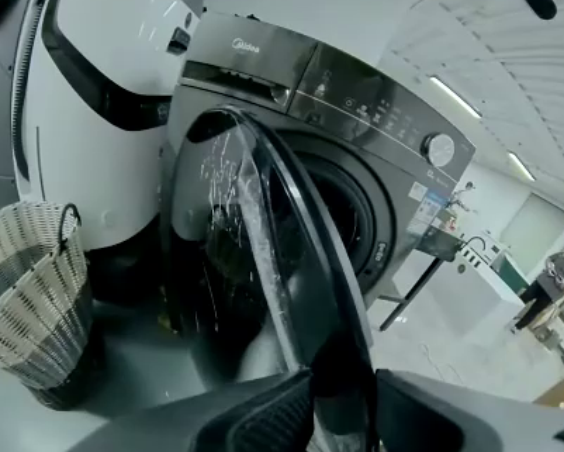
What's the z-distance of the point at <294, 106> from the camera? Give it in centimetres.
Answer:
It's about 34.8 centimetres away.
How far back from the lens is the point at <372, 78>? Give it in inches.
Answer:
The depth is 12.3 inches.
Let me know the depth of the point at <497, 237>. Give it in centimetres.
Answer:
I'd estimate 374.8 centimetres.
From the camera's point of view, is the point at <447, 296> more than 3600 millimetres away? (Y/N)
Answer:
N
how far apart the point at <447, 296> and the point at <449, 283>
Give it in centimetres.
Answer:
Roughly 14.7 centimetres.
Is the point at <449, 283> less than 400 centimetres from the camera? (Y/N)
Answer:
Y
